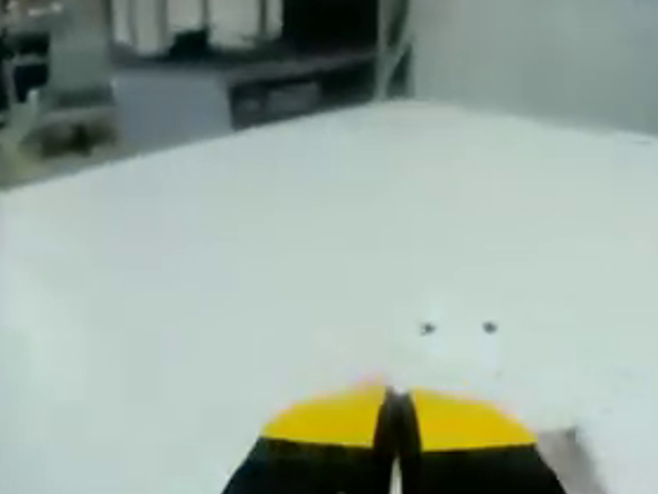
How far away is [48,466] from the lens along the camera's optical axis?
0.17m

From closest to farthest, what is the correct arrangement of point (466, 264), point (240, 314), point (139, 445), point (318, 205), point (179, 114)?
point (139, 445), point (240, 314), point (466, 264), point (318, 205), point (179, 114)

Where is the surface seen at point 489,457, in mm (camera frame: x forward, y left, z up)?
(80, -27, -39)

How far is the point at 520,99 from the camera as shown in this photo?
2.73 meters

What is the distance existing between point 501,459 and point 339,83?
8.848ft

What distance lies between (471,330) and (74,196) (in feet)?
1.41

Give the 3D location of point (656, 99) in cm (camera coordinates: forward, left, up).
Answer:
(215.0, -175.6, 73.1)

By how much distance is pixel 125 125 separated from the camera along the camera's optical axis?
2.51 meters

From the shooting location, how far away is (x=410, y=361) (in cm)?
24.4

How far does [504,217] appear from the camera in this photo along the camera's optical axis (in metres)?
0.40

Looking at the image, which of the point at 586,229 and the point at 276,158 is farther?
the point at 276,158

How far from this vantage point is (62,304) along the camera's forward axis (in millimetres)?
294

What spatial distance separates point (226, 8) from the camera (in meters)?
4.30

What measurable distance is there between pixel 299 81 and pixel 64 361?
2291mm

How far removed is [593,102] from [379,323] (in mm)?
2732

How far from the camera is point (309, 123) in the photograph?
76.8cm

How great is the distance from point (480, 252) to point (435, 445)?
0.28 metres

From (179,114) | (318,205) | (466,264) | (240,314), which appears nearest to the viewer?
(240,314)

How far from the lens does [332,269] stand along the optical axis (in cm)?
33.5

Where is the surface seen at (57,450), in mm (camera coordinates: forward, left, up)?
(185, 121, -95)

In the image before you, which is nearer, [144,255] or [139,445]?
[139,445]

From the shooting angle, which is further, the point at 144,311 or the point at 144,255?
the point at 144,255

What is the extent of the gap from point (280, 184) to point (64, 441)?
0.35m
